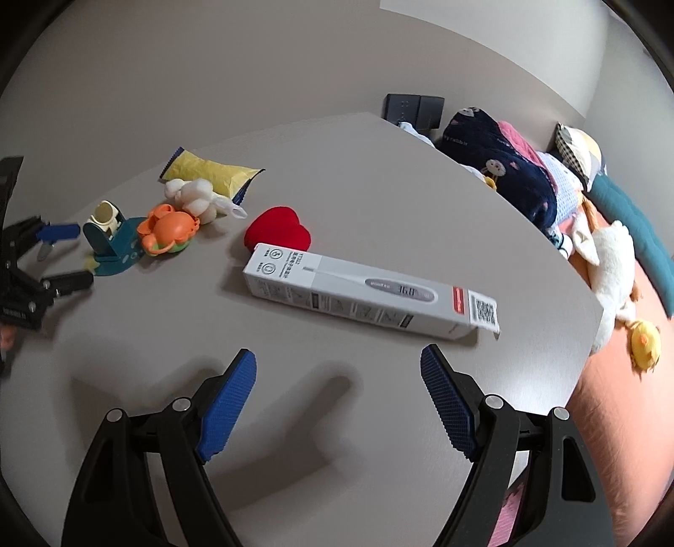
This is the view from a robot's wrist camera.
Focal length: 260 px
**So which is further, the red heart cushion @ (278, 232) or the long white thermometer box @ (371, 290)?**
The red heart cushion

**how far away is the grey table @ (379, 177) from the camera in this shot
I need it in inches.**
Around 10.4 in

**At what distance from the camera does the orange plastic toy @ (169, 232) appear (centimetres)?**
Around 16.7 cm

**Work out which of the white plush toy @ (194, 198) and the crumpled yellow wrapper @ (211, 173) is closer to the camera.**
The white plush toy

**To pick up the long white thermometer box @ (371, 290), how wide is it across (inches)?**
Around 1.4 in

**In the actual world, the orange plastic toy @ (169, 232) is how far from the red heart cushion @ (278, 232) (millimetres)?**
Around 90 mm

